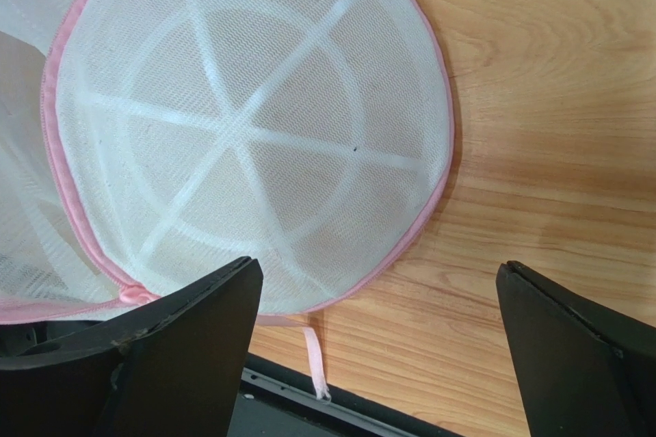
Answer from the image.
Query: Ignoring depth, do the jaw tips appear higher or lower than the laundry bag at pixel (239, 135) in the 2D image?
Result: Lower
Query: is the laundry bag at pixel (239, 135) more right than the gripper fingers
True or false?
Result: False
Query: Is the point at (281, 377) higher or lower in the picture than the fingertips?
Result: Lower
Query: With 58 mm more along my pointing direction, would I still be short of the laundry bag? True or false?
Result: False
